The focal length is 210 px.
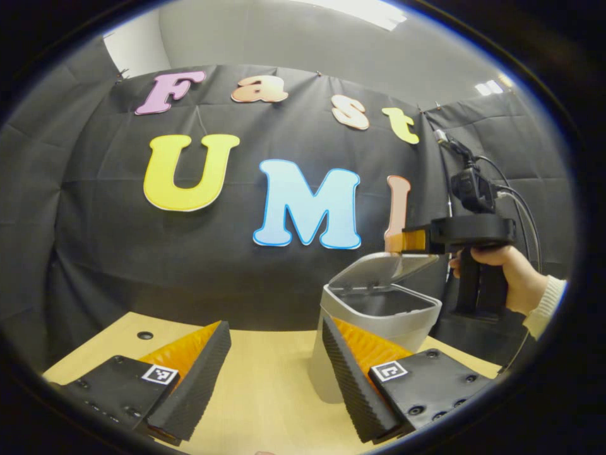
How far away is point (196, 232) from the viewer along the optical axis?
577 millimetres

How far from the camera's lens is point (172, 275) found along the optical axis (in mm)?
542

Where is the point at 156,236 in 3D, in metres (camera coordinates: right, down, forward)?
(-0.472, 0.030, 0.529)

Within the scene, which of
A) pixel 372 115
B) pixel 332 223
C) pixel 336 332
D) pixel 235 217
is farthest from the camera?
pixel 372 115

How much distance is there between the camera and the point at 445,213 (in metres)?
1.026

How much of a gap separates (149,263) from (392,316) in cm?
69.1

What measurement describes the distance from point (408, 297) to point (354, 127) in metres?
0.838

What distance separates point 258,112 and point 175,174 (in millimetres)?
449

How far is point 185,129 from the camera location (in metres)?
0.598

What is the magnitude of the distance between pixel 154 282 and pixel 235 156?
57.9cm

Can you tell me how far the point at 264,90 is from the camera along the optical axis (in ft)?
2.493

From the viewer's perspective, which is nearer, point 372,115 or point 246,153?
point 246,153

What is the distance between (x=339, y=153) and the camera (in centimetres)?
79.7

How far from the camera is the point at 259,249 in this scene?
25.32 inches

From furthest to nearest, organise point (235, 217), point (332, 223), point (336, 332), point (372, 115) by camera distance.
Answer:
point (372, 115), point (332, 223), point (235, 217), point (336, 332)

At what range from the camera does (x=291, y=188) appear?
0.692 metres

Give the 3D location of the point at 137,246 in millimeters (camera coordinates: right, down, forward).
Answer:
(-541, 69, 503)

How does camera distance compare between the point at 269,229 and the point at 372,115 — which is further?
the point at 372,115

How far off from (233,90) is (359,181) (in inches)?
29.28

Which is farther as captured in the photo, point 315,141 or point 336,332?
point 315,141

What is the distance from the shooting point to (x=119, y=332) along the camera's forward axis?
1.115ft

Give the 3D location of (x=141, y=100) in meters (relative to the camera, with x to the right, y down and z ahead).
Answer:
(-0.698, -0.683, 0.518)

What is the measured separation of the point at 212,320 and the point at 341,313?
0.493 meters
